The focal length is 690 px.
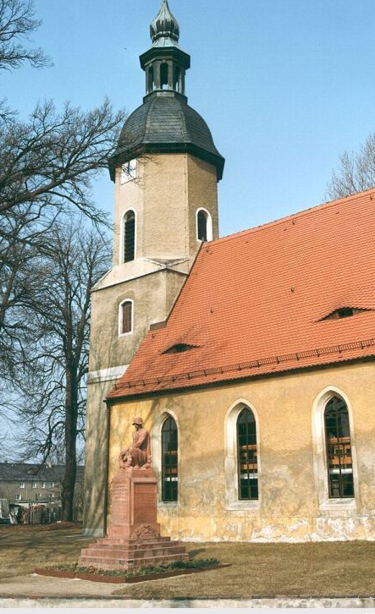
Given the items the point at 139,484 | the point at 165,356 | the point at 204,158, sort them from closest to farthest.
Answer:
the point at 139,484
the point at 165,356
the point at 204,158

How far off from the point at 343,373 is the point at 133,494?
5.62 meters

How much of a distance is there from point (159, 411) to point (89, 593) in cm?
984

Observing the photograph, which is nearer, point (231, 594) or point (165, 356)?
point (231, 594)

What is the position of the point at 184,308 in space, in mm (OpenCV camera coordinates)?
(-105, 39, 21408)

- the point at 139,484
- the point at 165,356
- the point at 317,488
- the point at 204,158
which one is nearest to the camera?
the point at 139,484

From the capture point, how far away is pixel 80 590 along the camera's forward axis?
9788mm

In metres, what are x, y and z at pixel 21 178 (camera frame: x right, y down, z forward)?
(-3.12, -2.43, 12.94)

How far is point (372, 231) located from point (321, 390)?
4.88 m

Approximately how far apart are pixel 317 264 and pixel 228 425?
16.3 ft

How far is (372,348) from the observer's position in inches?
581

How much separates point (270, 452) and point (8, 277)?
7262mm

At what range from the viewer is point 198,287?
21.7 metres

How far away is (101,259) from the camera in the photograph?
3320cm

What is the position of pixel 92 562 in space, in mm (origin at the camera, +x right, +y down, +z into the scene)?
(-1627, 4394, 11831)

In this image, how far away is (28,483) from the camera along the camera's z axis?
77.4m

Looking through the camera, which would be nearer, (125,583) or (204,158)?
(125,583)

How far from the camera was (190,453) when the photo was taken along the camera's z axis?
1807 centimetres

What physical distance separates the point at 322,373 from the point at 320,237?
5.15 m

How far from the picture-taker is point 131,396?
20.0 m

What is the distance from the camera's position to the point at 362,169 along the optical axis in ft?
91.5

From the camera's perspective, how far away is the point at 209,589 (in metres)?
9.09
